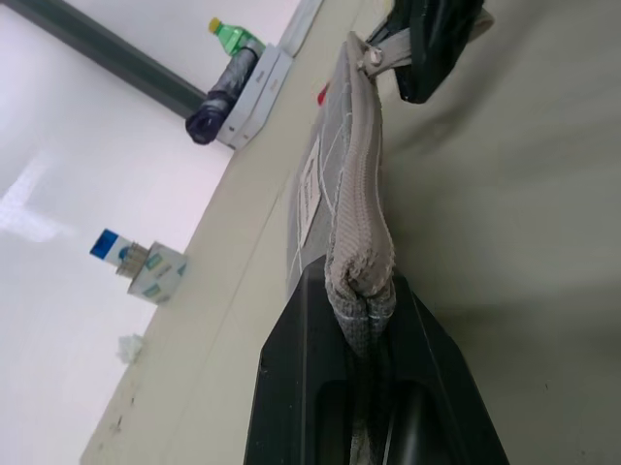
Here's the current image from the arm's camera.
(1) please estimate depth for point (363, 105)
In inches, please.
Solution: around 4.4 inches
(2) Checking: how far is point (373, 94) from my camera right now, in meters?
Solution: around 0.120 meters
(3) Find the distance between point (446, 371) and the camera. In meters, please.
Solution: around 0.060 meters
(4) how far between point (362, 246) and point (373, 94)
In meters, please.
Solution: around 0.072 meters
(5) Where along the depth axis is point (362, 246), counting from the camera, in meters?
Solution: around 0.066 meters
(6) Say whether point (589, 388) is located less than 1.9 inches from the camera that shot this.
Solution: no
